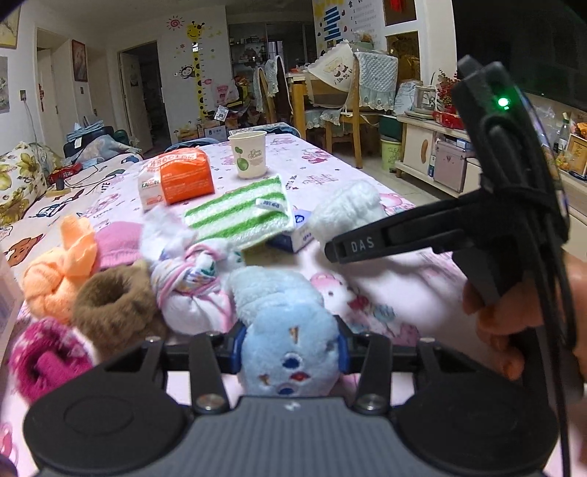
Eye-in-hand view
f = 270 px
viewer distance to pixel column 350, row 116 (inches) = 65.3
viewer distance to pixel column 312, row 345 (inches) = 4.1
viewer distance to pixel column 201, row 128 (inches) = 134.4
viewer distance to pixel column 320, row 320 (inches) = 4.3
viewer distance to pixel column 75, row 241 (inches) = 7.8
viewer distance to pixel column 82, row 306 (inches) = 5.7
